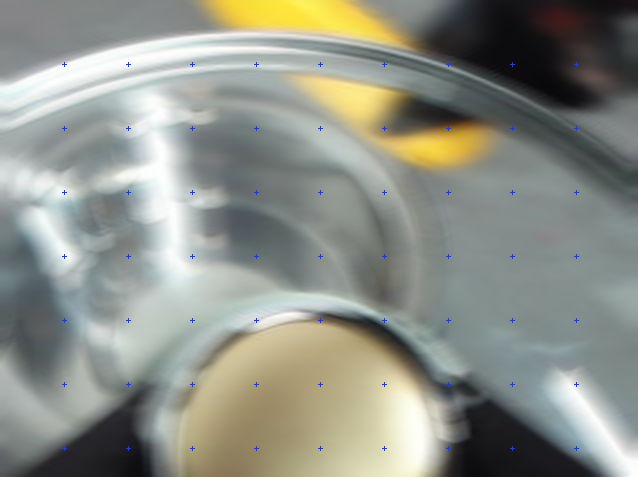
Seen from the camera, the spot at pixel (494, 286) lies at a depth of 56.0 cm.
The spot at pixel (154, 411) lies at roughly 11.4 cm from the camera.
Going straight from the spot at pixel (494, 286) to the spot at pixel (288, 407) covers 47.0 cm.
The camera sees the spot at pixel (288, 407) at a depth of 10.7 cm.
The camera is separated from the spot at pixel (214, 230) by 44.0 cm.
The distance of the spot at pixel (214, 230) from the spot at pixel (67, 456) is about 34.1 cm.
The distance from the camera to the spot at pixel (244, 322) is 11.3 cm.
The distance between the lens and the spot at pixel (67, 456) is 10.2 cm.
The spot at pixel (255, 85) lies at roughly 29.2 cm from the camera.
